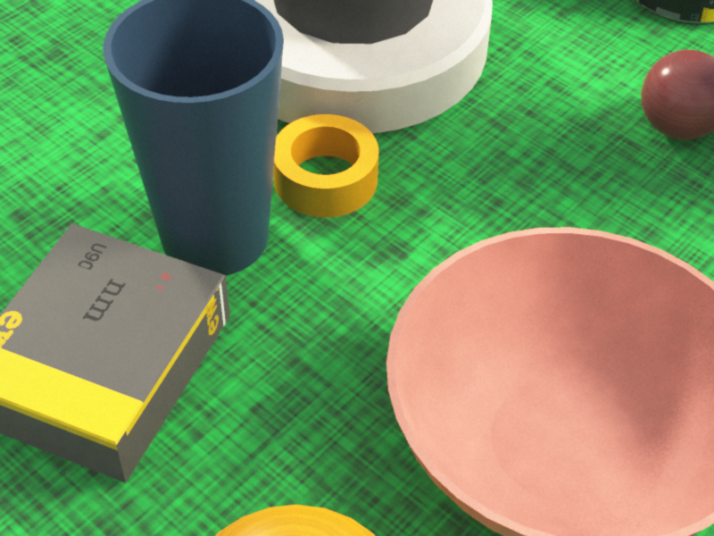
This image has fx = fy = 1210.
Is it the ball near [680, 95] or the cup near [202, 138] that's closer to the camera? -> the cup
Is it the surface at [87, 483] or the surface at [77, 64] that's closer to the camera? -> the surface at [87, 483]
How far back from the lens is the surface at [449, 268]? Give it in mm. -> 470 mm
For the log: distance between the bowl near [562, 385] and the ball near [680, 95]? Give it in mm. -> 161 mm
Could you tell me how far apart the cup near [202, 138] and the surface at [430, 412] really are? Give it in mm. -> 135 mm
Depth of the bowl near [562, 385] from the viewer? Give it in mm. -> 488 mm
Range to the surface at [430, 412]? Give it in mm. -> 461 mm
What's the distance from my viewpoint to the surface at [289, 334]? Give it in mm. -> 508 mm
